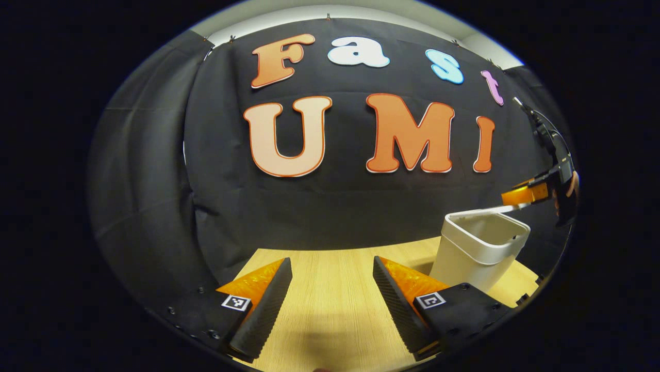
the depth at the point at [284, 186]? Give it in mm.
approx. 555 mm

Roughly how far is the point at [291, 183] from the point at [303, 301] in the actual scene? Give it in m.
approx. 0.439 m

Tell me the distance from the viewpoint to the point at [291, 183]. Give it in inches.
approx. 21.7 in

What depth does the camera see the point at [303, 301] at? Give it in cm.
approx. 38.3 cm

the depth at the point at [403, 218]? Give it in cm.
approx. 60.0 cm

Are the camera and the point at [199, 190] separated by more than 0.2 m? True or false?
true

